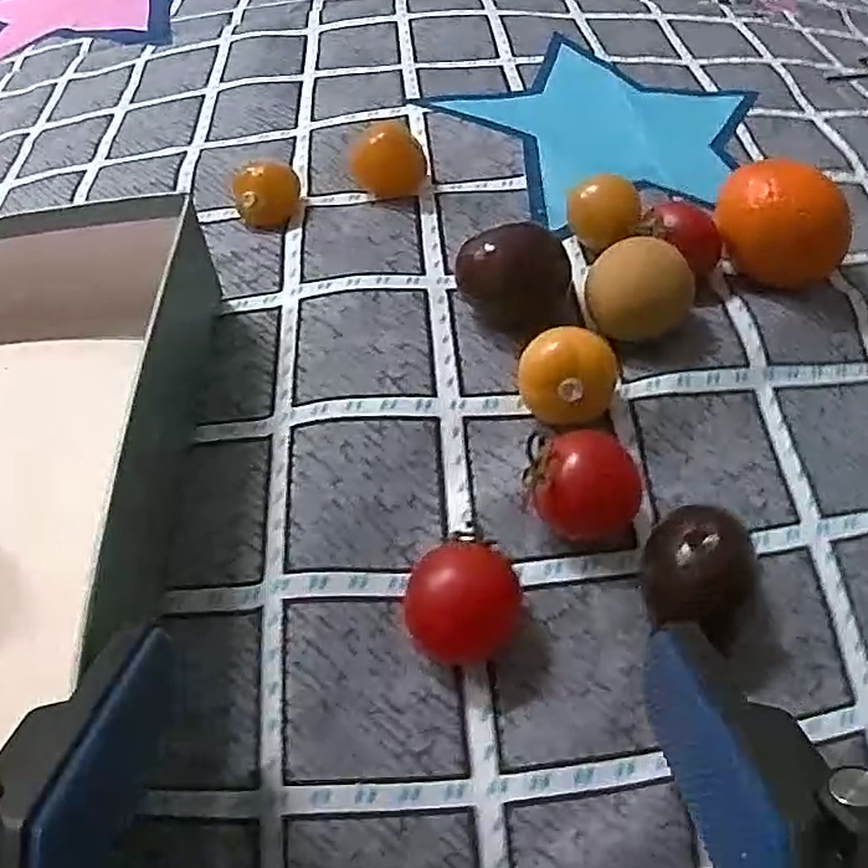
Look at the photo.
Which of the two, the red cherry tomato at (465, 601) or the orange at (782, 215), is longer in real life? orange
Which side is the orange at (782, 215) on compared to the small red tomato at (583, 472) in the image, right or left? right
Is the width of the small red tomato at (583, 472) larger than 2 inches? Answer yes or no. no
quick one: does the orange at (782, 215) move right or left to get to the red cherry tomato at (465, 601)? left
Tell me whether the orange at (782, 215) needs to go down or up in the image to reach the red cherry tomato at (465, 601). down
